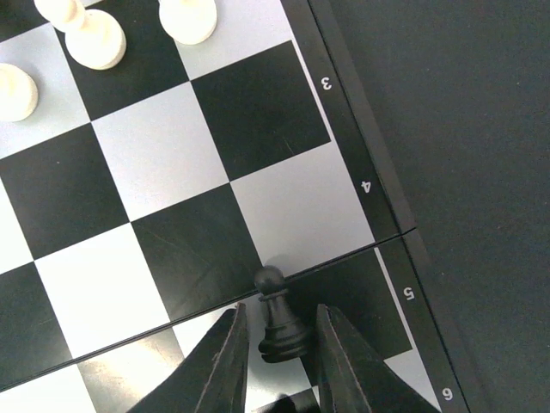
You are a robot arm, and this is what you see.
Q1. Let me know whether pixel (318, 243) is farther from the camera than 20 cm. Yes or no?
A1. no

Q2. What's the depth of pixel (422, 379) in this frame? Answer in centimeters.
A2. That's 9.7 cm.

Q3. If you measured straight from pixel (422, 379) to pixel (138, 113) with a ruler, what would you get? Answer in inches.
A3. About 4.4 in.

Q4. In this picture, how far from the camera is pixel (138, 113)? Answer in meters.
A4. Roughly 0.097 m from the viewpoint.

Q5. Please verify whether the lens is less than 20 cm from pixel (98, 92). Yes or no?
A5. yes

